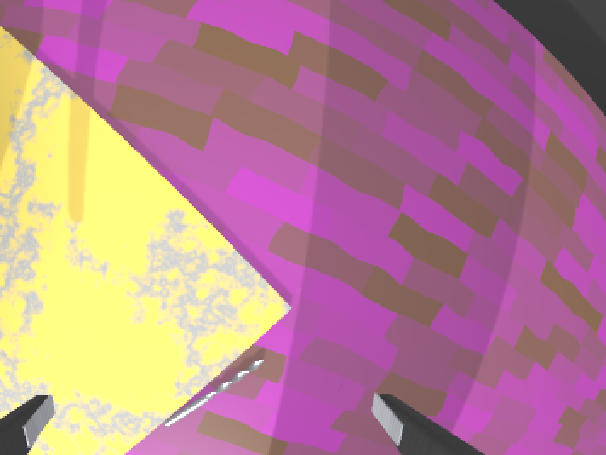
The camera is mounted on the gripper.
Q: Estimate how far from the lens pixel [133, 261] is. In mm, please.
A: 123
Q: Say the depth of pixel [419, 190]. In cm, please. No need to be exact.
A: 15
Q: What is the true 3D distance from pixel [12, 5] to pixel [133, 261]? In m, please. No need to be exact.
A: 0.13
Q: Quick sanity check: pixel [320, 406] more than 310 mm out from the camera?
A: no
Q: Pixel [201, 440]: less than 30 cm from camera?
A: yes
